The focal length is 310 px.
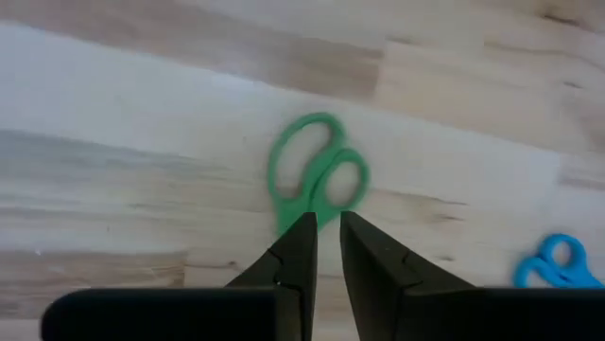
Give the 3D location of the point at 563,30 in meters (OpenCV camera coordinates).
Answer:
(0.165, -0.090, 0.192)

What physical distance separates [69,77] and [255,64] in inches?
3.20

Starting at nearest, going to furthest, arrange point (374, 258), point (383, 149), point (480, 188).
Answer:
point (374, 258) → point (383, 149) → point (480, 188)

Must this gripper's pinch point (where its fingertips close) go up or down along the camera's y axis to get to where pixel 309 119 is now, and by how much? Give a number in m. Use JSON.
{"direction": "up", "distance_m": 0.047}

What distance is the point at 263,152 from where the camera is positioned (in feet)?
0.516

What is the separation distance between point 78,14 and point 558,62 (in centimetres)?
26.8

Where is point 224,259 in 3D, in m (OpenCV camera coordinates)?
(-0.042, 0.045, 0.160)

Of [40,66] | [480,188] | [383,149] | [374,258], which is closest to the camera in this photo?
[374,258]

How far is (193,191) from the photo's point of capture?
15.1 centimetres

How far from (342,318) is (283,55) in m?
0.152

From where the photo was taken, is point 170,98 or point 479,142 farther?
point 479,142

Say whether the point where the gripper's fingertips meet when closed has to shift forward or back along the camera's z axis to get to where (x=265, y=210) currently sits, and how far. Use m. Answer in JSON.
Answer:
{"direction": "forward", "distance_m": 0.052}

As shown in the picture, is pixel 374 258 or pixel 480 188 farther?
pixel 480 188

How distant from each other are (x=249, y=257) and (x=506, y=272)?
17.6 cm

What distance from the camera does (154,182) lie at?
14.7cm

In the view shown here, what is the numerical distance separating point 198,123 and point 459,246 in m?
0.174

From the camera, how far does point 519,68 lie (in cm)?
18.8

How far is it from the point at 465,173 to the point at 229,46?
0.155m

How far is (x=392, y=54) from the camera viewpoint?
16.7 cm

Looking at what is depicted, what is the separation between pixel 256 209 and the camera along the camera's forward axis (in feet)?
0.527

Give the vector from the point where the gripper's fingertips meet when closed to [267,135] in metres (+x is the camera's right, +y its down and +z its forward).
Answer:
(-0.029, -0.038, 0.047)

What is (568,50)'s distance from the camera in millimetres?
196

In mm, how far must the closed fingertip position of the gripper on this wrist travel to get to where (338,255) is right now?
73

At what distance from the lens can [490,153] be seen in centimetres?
19.2

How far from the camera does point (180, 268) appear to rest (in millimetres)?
155

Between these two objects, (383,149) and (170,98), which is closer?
(170,98)

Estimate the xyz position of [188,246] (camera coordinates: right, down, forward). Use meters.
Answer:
(-0.059, 0.037, 0.155)
